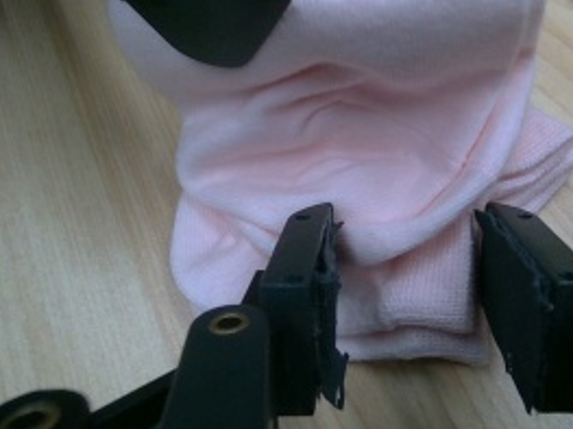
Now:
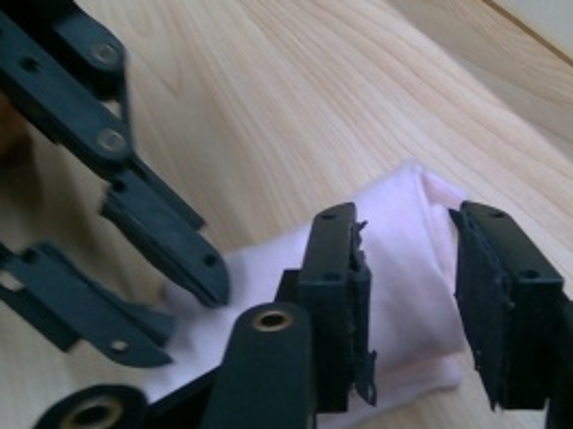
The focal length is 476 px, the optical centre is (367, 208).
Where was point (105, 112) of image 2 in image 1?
moved
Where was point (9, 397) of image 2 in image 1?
out of view
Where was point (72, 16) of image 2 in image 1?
moved
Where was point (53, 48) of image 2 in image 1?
out of view
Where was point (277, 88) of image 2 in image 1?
out of view
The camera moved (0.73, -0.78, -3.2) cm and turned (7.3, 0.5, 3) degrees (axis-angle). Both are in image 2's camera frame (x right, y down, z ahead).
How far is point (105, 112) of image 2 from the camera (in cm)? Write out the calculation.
Match in image 1: it moved, so can't triangulate
Depth by eye ≈ 11.7 cm
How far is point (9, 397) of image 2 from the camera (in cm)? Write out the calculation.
Match in image 1: out of view, so can't triangulate
Depth by eye ≈ 13.5 cm
